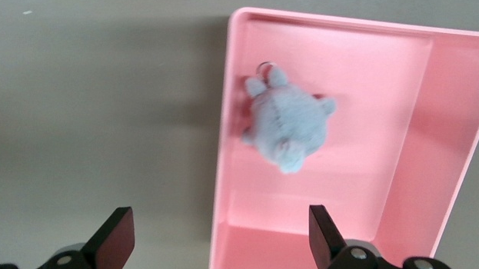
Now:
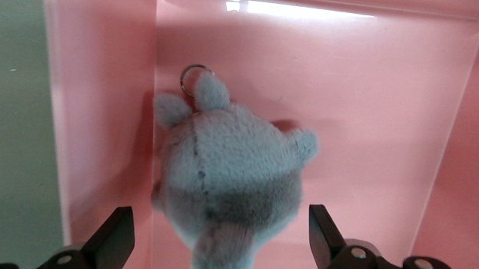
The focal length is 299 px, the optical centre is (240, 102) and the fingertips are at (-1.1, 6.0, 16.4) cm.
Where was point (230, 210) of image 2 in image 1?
[292, 134]
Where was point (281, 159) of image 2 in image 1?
[316, 111]
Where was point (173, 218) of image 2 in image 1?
[261, 140]
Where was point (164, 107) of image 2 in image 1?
[251, 85]
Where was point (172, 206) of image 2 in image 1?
[261, 134]
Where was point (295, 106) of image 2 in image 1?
[323, 85]
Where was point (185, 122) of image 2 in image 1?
[265, 93]
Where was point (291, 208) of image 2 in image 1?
[321, 138]
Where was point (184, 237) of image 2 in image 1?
[267, 148]
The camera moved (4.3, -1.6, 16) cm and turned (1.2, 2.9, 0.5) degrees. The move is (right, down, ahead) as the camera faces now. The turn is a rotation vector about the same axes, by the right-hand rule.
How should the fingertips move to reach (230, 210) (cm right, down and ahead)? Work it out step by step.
Match in image 1: (292, 134)
Lens distortion: small
With the camera's turn undone = (292, 134) rotated by (-1.2, -2.9, -0.5) degrees = (277, 140)
Parallax in y = 140 − 210 = -70 px
Pixels from centre = 140 − 102 = 38 px
Depth = (focal length × move down − pixels from centre × move ahead) / parallax = (299 × (-1.6) − 38 × 16) / (-70) = (-478.4 − 608) / (-70) = -1086.4 / (-70) = 15.5 cm
Right of the camera = (x − centre x) × depth / focal length = (230 − 240) × 15.5 / 299 = -0.5 cm
Down from the camera = (y − centre y) × depth / focal length = (210 − 102) × 15.5 / 299 = 5.6 cm
From the fingertips = (right, down, depth) − fingertips = (-0.5, 5.6, 15.5) − (-1.1, 6.0, 16.4) = (0.6, -0.4, -0.9) cm
Would the fingertips close on that exact spot? yes
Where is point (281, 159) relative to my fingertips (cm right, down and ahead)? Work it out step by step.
Match in image 1: (316, 111)
Lens distortion: small
With the camera's turn undone = (316, 111) rotated by (-1.2, -2.9, -0.5) degrees = (300, 117)
Parallax in y = 117 − 159 = -42 px
Pixels from centre = 117 − 102 = 15 px
Depth = (focal length × move down − pixels from centre × move ahead) / parallax = (299 × (-1.6) − 15 × 16) / (-42) = (-478.4 − 240) / (-42) = -718.4 / (-42) = 17.1 cm
Right of the camera = (x − centre x) × depth / focal length = (281 − 240) × 17.1 / 299 = 2.3 cm
Down from the camera = (y − centre y) × depth / focal length = (159 − 102) × 17.1 / 299 = 3.3 cm
From the fingertips = (right, down, depth) − fingertips = (2.3, 3.3, 17.1) − (-1.1, 6.0, 16.4) = (3.4, -2.7, 0.7) cm
Would the fingertips close on that exact spot? no
